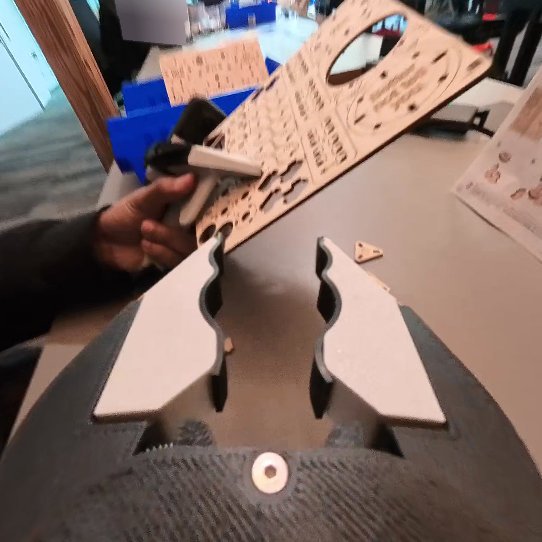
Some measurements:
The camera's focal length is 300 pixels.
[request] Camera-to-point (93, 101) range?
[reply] roughly 1571 millimetres
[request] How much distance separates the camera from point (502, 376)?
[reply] roughly 199 millimetres
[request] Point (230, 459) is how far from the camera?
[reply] roughly 52 millimetres
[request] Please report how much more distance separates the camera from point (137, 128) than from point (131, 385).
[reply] roughly 337 millimetres
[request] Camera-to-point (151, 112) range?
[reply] roughly 394 millimetres
